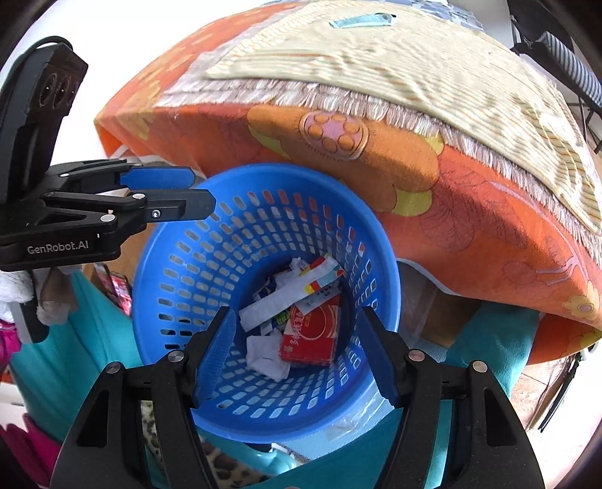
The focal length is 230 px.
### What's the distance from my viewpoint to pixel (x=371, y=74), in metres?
0.161 metres.

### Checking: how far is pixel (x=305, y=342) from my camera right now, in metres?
0.318 metres.

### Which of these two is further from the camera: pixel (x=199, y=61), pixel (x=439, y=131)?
Pixel (x=199, y=61).

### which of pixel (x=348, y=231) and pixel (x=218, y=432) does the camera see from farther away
Pixel (x=348, y=231).

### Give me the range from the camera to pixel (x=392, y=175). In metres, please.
0.145 metres.

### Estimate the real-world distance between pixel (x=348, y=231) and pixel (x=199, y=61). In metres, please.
0.353 metres.

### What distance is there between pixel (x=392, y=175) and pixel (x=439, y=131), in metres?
0.058 metres.

